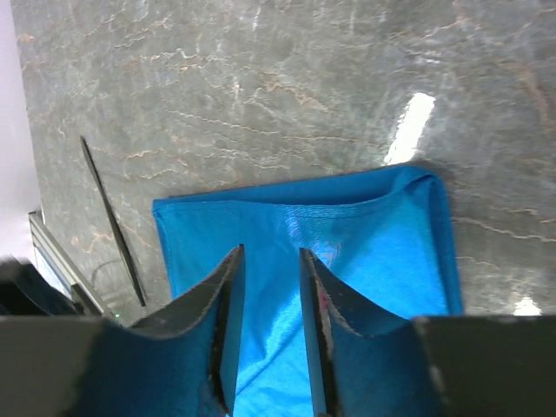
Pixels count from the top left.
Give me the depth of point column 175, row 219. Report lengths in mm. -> 291 millimeters
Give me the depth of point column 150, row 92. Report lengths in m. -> 0.283 meters
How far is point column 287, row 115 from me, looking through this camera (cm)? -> 19.7 centimeters
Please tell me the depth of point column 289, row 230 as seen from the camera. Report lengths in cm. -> 21.3 centimeters
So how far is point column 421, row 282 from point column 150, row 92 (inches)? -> 9.9 inches
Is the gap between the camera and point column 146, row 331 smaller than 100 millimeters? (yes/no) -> Yes
